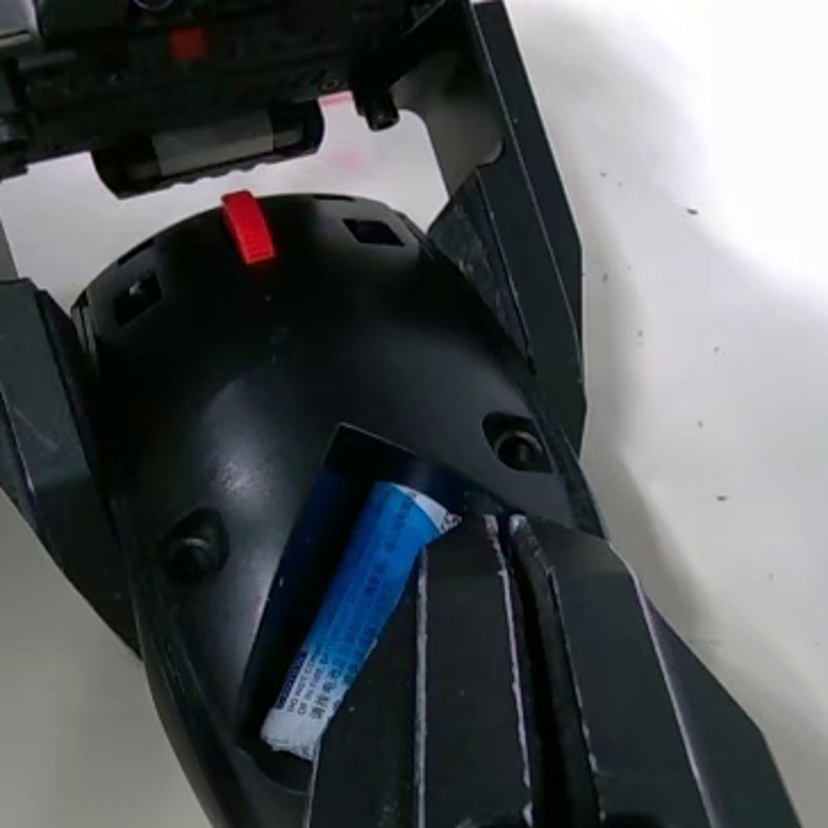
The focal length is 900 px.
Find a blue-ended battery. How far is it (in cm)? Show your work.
Pixel: (401, 519)
Edges: (271, 744), (421, 494)
Size in pixels = √((421 - 271)² + (744 - 494)²) = 292 px
Real size ≈ 3.1 cm
Depth = focal length × real size / size in pixels = 900 × 3.1 / 292 = 9.6 cm
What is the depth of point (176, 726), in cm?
9.9
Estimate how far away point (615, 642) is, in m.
0.070
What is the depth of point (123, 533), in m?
0.107
